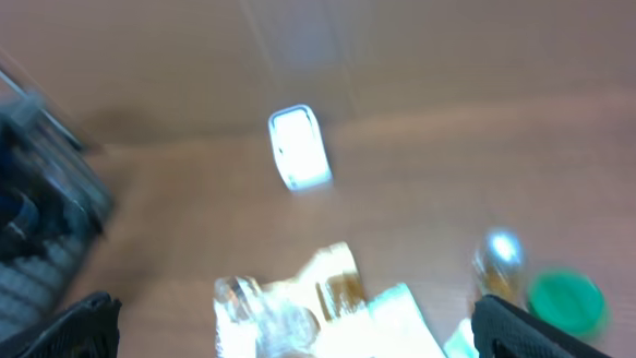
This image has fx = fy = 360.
[request] Between the surface at 616,267 and the surface at 506,102, which is at greater depth?
[reply] The surface at 506,102.
[request] Does the surface at 444,250 appear closer to the camera than the surface at 635,76 in this picture? (yes/no)
[reply] Yes.
[request] How far off is the surface at 20,222 from whoever took this picture?
[reply] Approx. 43.7 cm.
